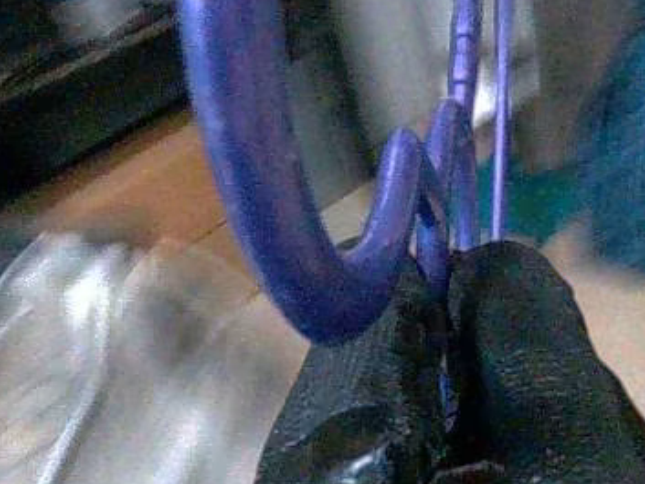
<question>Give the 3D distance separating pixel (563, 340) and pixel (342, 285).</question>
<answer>24 millimeters.</answer>
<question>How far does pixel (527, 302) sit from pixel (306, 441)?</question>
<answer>27 millimeters.</answer>
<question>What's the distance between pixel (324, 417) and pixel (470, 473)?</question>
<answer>13 millimeters.</answer>
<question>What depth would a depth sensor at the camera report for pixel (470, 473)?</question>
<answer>61 millimeters.</answer>
